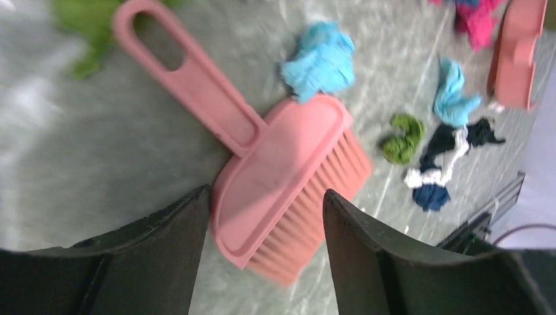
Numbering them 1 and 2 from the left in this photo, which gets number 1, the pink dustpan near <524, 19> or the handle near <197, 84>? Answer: the handle
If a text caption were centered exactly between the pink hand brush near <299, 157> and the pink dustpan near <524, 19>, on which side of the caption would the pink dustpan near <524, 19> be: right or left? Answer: right
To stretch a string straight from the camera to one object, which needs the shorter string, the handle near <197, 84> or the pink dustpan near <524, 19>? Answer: the handle
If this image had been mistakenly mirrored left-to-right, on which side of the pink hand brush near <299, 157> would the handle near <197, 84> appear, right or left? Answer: right
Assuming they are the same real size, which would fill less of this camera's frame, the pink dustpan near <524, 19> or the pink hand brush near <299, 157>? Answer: the pink dustpan
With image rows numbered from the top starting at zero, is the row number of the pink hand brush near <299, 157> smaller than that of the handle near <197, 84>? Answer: no
